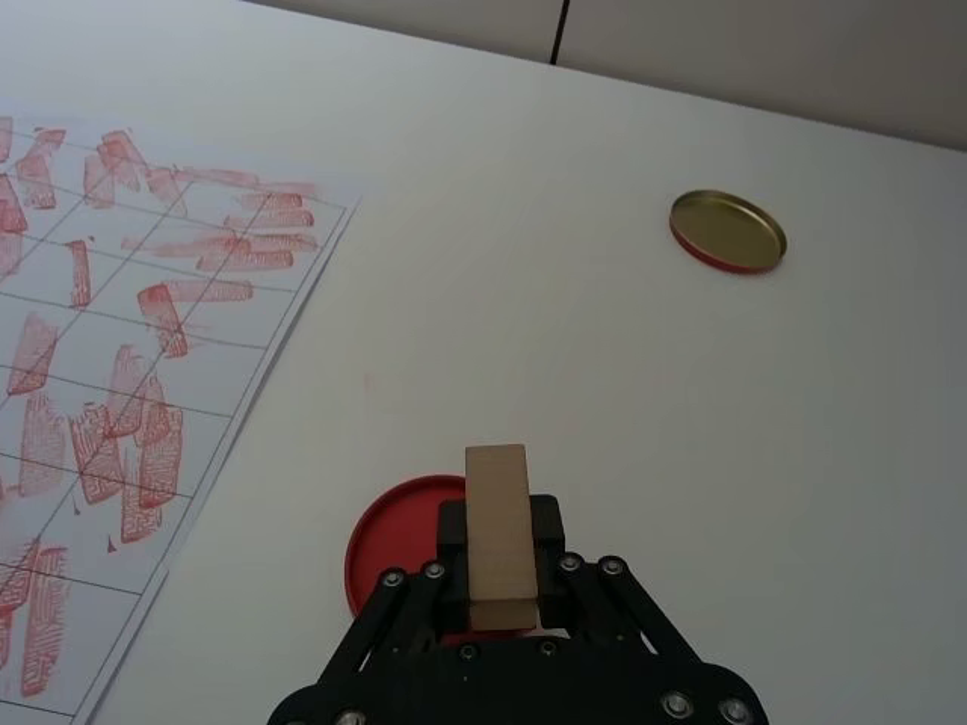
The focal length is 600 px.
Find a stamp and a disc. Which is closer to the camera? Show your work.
Stamp: at (499, 487), depth ≈ 16.5 cm
Disc: at (729, 231), depth ≈ 31.9 cm
Depths: 16.5 < 31.9
Closer: stamp
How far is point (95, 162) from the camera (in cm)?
29.3
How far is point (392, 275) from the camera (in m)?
0.277
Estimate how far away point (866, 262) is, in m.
0.325
